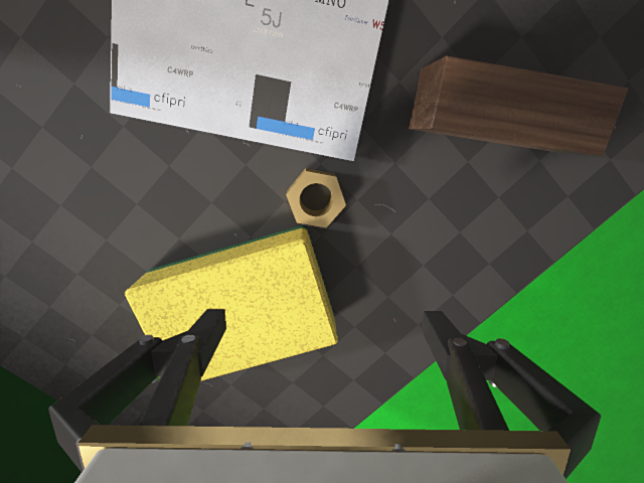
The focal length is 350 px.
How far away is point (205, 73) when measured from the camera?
0.190 meters

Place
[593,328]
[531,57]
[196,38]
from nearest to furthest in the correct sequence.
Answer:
1. [196,38]
2. [531,57]
3. [593,328]

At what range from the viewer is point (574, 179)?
0.235 metres

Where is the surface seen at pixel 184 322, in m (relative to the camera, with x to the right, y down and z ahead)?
(-0.084, 0.050, 0.216)

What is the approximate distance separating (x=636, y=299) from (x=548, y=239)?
3.539ft

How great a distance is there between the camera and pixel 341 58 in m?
0.191

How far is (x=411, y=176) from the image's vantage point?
0.754ft

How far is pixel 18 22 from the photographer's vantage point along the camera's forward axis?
0.638ft

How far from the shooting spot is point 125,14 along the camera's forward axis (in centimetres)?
18.0

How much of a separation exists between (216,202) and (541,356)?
116.3 centimetres

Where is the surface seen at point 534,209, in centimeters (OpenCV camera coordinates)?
(14.5, -2.2, 24.0)

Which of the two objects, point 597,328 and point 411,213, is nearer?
point 411,213

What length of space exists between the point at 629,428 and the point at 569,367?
35.5cm

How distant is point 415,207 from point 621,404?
54.07 inches

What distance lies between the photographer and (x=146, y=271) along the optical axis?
241 millimetres

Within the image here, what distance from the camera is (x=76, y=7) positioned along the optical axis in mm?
193
